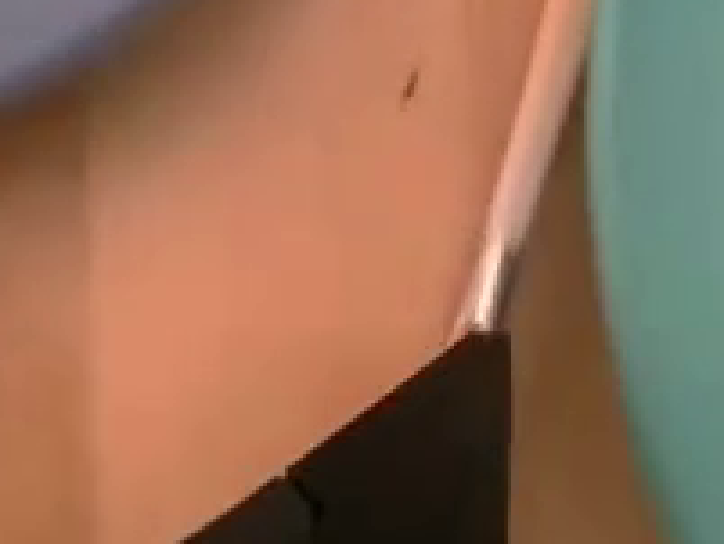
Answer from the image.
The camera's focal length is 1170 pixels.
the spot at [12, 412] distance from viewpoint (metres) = 0.142
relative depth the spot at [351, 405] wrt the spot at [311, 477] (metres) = 0.064
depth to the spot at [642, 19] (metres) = 0.134
